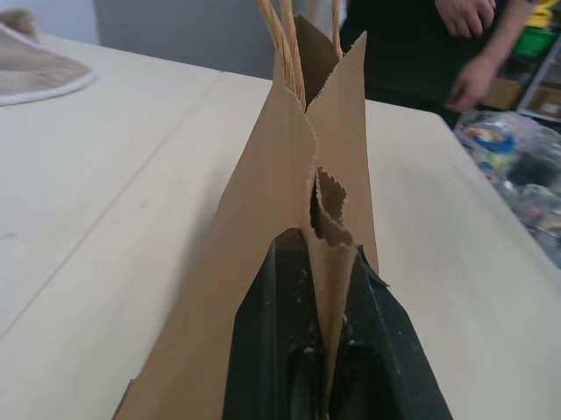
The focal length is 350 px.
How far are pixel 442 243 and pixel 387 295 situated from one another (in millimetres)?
282

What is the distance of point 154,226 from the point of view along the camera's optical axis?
271mm

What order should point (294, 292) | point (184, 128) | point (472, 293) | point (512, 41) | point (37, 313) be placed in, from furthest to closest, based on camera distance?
point (512, 41), point (184, 128), point (472, 293), point (37, 313), point (294, 292)

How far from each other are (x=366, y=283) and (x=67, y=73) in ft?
1.68

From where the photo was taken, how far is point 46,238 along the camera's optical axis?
0.788ft

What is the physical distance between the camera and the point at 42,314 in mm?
199

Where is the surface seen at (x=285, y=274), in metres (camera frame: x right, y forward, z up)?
(0.001, 0.067, -0.012)

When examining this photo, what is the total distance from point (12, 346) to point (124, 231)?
10.0 cm

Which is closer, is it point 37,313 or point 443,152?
point 37,313

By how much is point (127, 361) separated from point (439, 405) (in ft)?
0.59

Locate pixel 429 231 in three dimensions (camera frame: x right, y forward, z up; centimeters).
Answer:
(14.3, 33.2, -1.8)

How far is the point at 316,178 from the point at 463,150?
51.0 cm

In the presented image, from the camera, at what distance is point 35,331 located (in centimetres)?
19.1

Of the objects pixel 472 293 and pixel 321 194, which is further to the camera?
pixel 472 293

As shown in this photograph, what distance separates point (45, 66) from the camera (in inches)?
17.27

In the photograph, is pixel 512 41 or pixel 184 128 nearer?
pixel 184 128

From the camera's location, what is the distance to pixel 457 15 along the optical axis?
0.70 metres

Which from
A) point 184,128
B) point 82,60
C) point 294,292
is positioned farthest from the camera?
point 82,60

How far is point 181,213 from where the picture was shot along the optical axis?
0.29 meters

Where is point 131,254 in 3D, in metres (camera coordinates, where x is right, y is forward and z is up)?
(-0.106, 0.246, -0.030)

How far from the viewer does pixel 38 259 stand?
0.23 meters

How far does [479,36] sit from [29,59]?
83.8 centimetres

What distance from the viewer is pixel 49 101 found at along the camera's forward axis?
395 mm
